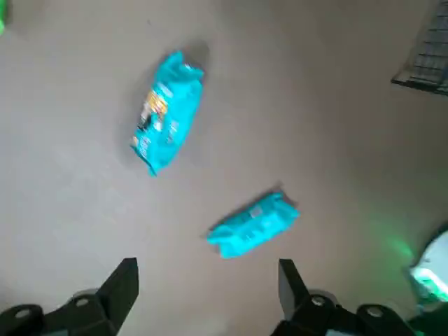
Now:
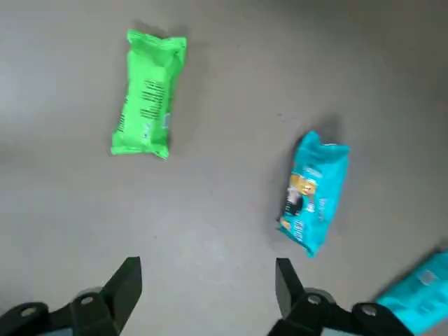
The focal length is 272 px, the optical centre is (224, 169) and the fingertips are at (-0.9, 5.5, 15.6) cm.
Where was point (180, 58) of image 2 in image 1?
out of view
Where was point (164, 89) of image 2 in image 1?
out of view
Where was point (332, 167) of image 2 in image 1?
[183, 88]
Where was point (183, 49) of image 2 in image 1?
out of view
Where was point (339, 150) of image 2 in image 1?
[195, 74]
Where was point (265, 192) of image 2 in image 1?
[123, 105]
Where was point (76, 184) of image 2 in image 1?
out of view
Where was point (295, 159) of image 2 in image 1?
[155, 76]
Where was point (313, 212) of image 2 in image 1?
[160, 131]
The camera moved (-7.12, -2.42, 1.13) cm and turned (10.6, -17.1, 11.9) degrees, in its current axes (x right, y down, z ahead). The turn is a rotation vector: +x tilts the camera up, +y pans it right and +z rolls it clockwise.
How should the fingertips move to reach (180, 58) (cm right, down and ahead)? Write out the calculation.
Same point in image 1: out of view, so can't triangulate
Estimated depth ≈ 26.4 cm
Right of the camera = (x − centre x) × depth / focal length = (180 − 224) × 26.4 / 272 = -4.3 cm
Down from the camera = (y − centre y) × depth / focal length = (58 − 169) × 26.4 / 272 = -10.8 cm
From the fingertips = (right, down, depth) − fingertips = (-4.3, -10.8, 26.4) − (-0.9, 5.5, 15.6) = (-3.4, -16.3, 10.8) cm
Between the fingers? no
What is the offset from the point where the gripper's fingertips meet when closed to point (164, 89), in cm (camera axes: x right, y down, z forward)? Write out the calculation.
Same point in image 1: out of view, so can't triangulate
Estimated depth ≈ 25.7 cm
Right of the camera = (x − centre x) × depth / focal length = (164 − 224) × 25.7 / 272 = -5.7 cm
Down from the camera = (y − centre y) × depth / focal length = (89 − 169) × 25.7 / 272 = -7.6 cm
From the fingertips = (right, down, depth) − fingertips = (-5.7, -7.6, 25.7) − (-0.9, 5.5, 15.6) = (-4.8, -13.1, 10.1) cm
Between the fingers? no
